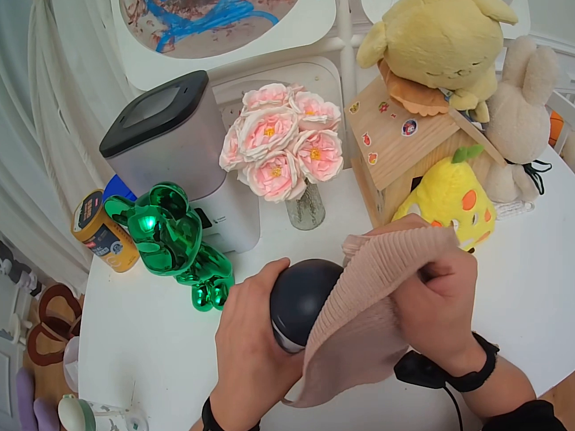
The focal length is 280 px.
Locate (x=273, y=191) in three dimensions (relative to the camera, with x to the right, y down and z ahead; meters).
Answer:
(-0.020, -0.033, 0.381)

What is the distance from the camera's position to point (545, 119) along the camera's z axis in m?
0.270

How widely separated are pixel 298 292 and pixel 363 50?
294 mm

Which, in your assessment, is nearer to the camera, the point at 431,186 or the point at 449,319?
the point at 449,319

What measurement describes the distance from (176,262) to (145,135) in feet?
0.582

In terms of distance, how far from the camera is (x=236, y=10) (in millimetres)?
411

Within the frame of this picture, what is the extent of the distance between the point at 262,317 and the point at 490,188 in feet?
1.552

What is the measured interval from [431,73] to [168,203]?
366mm

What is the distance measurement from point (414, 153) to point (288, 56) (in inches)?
13.50

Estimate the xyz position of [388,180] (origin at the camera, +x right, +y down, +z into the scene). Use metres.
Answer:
(0.140, -0.049, 0.361)

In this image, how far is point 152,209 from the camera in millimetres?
336

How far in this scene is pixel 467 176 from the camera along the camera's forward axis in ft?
1.014

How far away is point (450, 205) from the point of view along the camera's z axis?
0.329 meters

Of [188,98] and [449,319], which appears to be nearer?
[449,319]

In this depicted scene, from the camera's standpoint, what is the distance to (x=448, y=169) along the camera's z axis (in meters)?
0.322

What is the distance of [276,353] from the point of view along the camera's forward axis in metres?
0.213

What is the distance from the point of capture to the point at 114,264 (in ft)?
1.876

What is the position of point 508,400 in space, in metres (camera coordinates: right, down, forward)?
(0.232, 0.216, 0.176)

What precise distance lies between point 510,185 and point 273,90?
0.464m

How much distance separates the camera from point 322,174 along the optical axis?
1.232 feet
